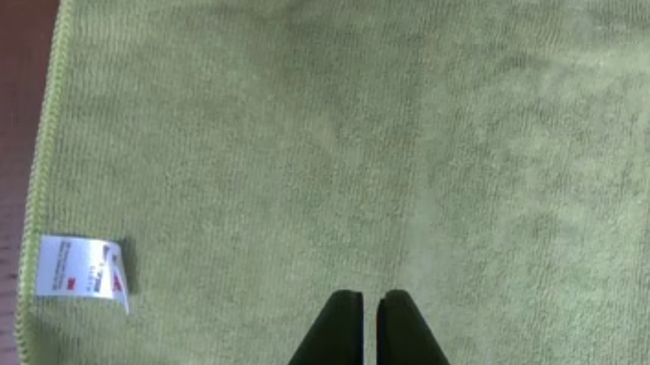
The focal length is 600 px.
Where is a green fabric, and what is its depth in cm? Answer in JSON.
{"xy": [421, 28], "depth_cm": 24.4}
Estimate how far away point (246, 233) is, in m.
0.23
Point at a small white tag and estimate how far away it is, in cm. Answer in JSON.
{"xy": [78, 272], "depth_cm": 22.2}
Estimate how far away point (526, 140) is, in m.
0.26
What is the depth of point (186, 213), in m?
0.23
